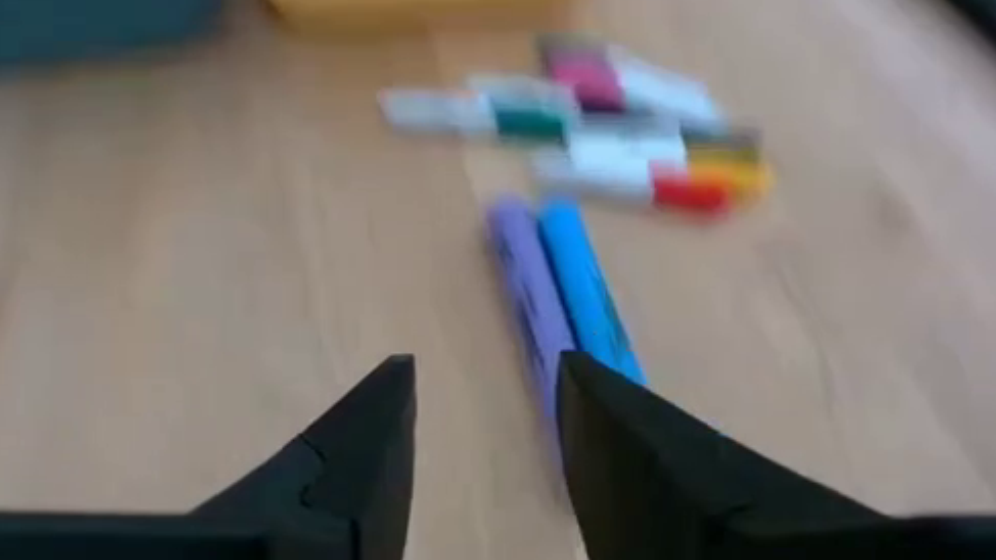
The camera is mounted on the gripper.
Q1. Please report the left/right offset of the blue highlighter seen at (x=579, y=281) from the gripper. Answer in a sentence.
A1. To line the gripper up with the blue highlighter seen at (x=579, y=281), it needs to move 4.8 centimeters right.

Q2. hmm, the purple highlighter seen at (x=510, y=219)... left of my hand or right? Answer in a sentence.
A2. Horizontally, the purple highlighter seen at (x=510, y=219) is offset from the gripper to the right.

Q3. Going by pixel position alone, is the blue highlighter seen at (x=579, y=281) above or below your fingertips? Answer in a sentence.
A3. In the photo, the blue highlighter seen at (x=579, y=281) is above the fingertips.

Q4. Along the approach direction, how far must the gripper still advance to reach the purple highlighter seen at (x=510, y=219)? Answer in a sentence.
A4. The axial distance from the jaws to the purple highlighter seen at (x=510, y=219) is 15.0 centimeters.

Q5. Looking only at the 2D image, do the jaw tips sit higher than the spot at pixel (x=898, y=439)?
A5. Yes.

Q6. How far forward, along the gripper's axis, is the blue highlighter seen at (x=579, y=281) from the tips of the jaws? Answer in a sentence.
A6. Moving straight along its axis, the tool tip reaches the level of the blue highlighter seen at (x=579, y=281) after 12.7 centimeters.

